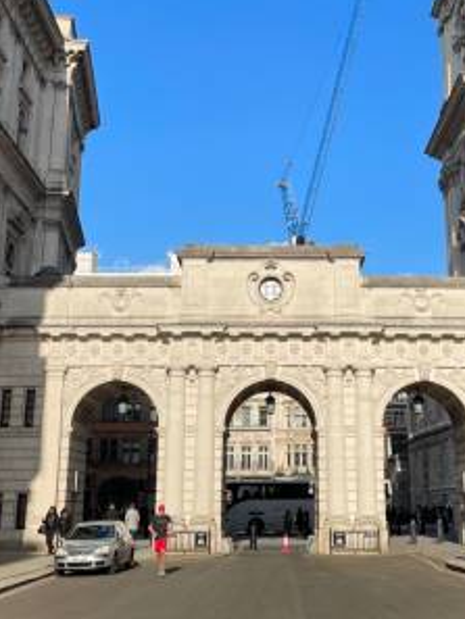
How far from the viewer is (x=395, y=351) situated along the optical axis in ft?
127

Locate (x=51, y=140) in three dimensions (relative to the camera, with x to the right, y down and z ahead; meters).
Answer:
(-9.41, -8.80, 48.96)

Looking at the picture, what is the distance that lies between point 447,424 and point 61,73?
2958 cm

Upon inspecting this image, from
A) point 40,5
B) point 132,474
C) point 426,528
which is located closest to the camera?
point 40,5

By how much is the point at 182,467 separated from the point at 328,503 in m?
5.88

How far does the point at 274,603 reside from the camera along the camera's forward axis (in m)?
19.2

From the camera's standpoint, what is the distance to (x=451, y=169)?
52729mm

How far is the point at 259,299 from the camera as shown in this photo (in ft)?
129

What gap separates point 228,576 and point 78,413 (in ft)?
49.6

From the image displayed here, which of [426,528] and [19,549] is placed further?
[426,528]

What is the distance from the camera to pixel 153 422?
2770 inches

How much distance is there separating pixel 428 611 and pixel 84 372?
948 inches

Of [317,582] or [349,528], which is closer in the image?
[317,582]

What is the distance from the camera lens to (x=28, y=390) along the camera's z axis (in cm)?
3951

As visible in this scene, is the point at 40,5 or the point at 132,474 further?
the point at 132,474

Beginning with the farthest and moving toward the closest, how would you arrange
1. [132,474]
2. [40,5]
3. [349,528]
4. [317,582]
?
[132,474]
[40,5]
[349,528]
[317,582]

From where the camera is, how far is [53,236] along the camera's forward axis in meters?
48.4

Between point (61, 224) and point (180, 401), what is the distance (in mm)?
15103

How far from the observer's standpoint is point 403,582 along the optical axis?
24.2 metres

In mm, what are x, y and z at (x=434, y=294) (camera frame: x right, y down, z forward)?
(8456, -621, 39221)

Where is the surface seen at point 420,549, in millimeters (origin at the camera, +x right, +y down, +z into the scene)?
(7664, 9704, 39153)

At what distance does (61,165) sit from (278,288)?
1569 centimetres

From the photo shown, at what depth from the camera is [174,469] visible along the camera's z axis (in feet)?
125
